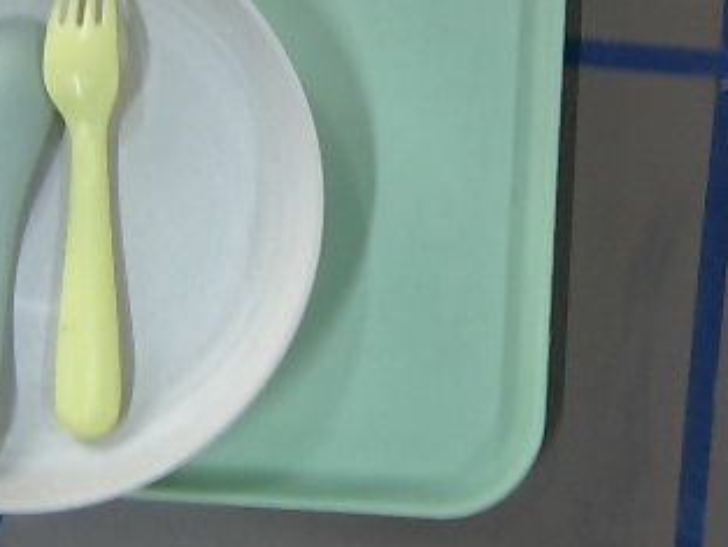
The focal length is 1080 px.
Operator: Tell me how far into the scene the spot at pixel 396,264 sits, measured from the camera. [centimeters]
Robot: 36.6 centimetres.
Operator: What's the distance from my viewpoint to the spot at pixel 605,536 in centimeters?
Robot: 36.6 centimetres.
Operator: Give me the depth of the spot at pixel 475,422. [centimeters]
Robot: 36.6 centimetres.
Operator: camera to the spot at pixel 112,487 distance pls
[centimeters]
Robot: 36.4 centimetres.
Operator: Tell me the distance from the camera to the spot at pixel 417,178. [centimeters]
Robot: 36.5 centimetres.
Operator: What distance separates the spot at pixel 59,231 from the camera in centimeters?
Robot: 37.4 centimetres.
Operator: Distance of the spot at pixel 1,517 relative to the spot at pixel 605,536 in centimeters?
Robot: 20.4 centimetres.
